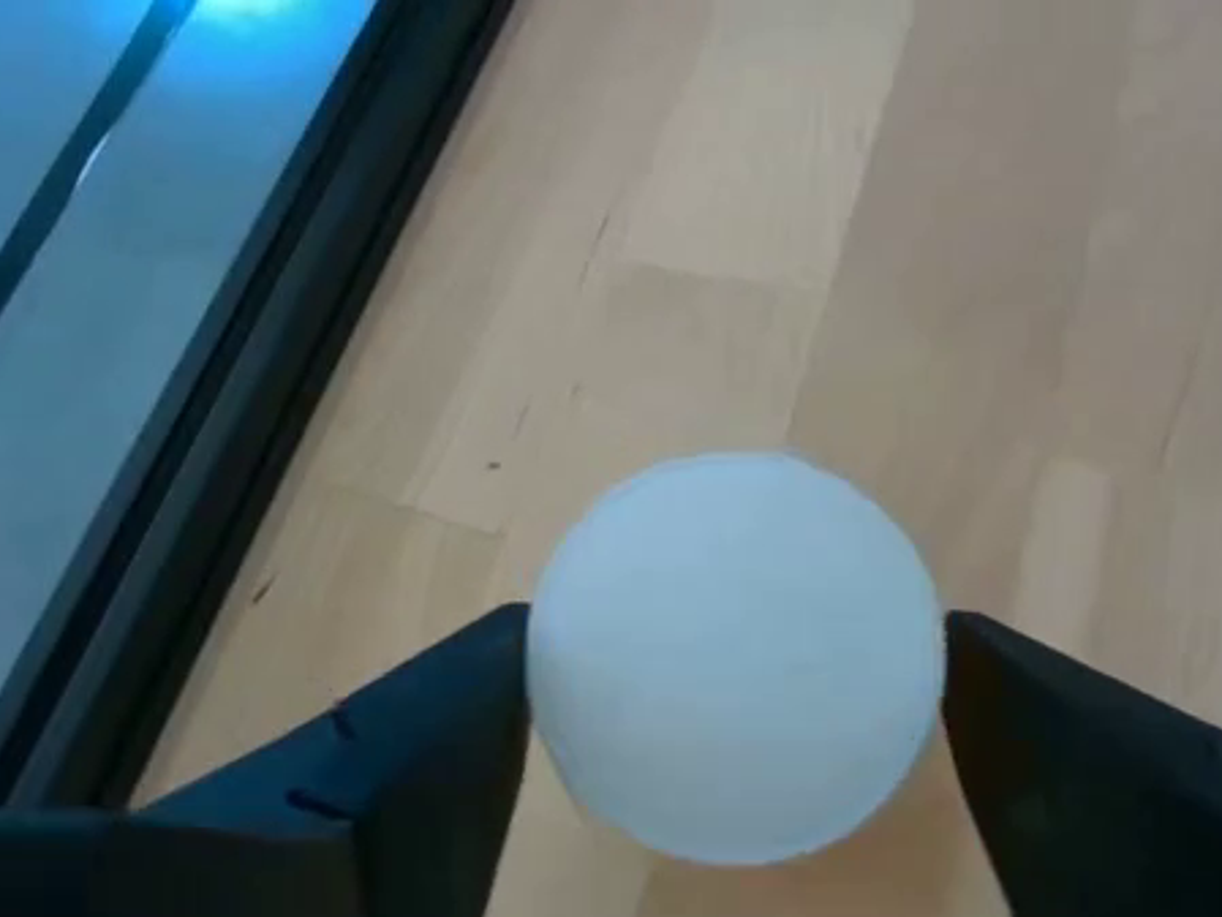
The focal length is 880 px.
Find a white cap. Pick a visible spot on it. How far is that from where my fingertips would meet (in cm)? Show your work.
Where the fingertips would meet: pixel (742, 652), depth ~ 11.0 cm
White cap: pixel (736, 635), depth ~ 9.1 cm
Forward = object depth - fingertip depth = 9.1 - 11.0 = -1.9 cm
Right of the fingertips ~ -0.2 cm
Down from the fingertips ~ -0.5 cm
Distance = sqrt(forward**2 + right**2 + down**2) = sqrt((-1.9)**2 + (-0.2)**2 + (-0.5)**2) = 2.0 cm
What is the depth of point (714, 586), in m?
0.093
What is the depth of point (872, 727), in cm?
8.9
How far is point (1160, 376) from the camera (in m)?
0.165
